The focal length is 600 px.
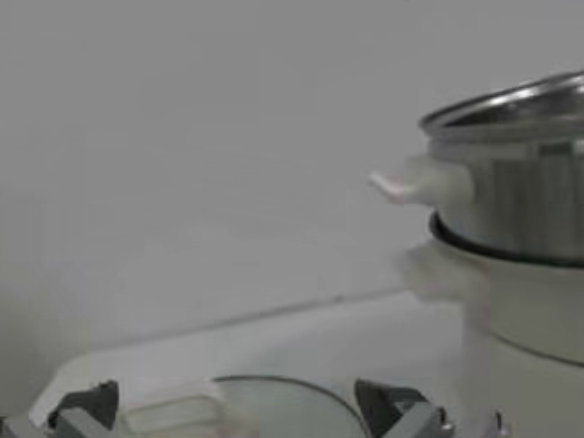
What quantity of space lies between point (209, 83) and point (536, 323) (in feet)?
1.522

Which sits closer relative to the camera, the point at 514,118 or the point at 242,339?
the point at 514,118

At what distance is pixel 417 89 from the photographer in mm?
696

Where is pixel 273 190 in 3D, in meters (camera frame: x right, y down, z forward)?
(-0.025, -0.033, 0.713)

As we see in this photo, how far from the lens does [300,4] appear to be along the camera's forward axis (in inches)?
26.51

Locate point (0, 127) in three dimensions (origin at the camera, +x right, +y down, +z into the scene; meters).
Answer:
(-0.353, -0.113, 0.686)

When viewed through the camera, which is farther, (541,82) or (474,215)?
(541,82)

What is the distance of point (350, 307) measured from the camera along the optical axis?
2.350 ft

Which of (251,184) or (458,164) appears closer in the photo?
(458,164)

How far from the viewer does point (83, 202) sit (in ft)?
2.321

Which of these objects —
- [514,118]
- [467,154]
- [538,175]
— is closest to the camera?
[538,175]

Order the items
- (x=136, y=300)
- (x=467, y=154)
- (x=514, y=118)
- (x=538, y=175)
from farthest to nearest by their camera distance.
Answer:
1. (x=136, y=300)
2. (x=514, y=118)
3. (x=467, y=154)
4. (x=538, y=175)

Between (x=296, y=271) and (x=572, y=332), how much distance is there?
431 millimetres

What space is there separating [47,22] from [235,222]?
318mm

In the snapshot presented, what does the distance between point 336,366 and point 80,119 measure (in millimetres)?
408

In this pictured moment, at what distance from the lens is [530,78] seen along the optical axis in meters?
0.698

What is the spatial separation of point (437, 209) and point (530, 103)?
146 mm

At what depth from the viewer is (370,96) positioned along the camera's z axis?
695mm

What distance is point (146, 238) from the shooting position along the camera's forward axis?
28.30 inches

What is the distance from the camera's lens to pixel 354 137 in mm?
704

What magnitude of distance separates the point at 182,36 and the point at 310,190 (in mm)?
228

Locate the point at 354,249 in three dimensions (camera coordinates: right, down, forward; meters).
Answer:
(0.071, 0.038, 0.730)

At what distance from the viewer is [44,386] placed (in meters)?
0.754
